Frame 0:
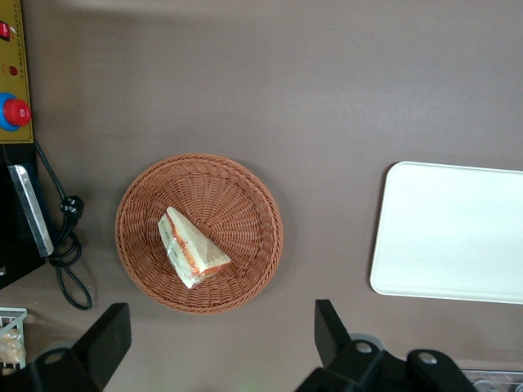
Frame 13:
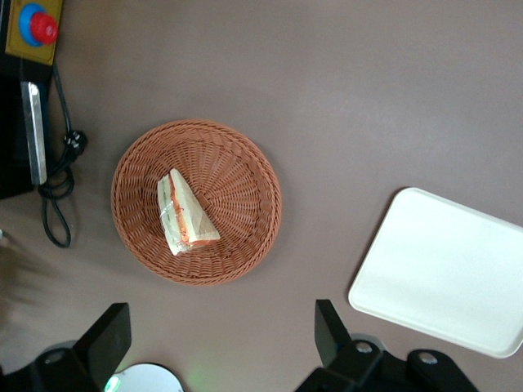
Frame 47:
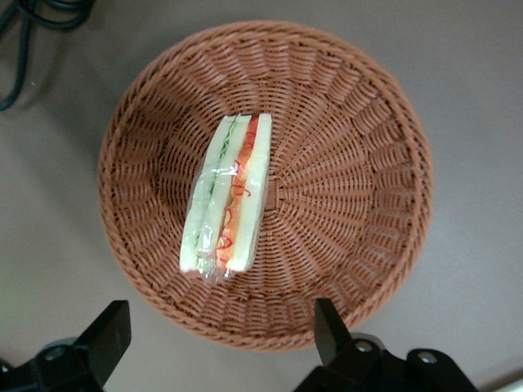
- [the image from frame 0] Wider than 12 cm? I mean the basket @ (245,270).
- Yes
